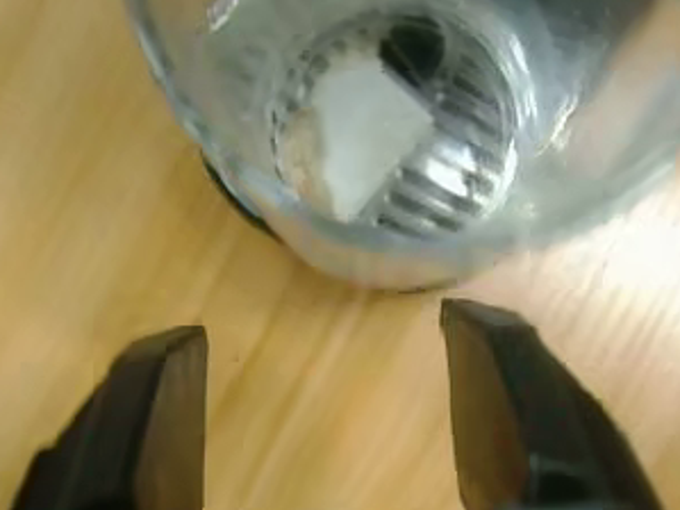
Q: what is distance of point [560, 401] to the camera
[A] 12 centimeters
[B] 8 centimeters
[C] 6 centimeters
A: [B]
Q: Estimate the camera's range to point [444, 376].
[A] 9 centimeters
[B] 4 centimeters
[C] 18 centimeters
A: [C]
Q: How much distance separates the camera from point [662, 215]?
[A] 40 centimeters
[B] 19 centimeters
A: [B]
Q: Distance of point [349, 42] from the lens?
[A] 11 centimeters
[B] 26 centimeters
[C] 17 centimeters
A: [C]
Q: distance point [665, 335] and point [349, 42]
[A] 11 centimeters
[B] 6 centimeters
[C] 20 centimeters
A: [A]
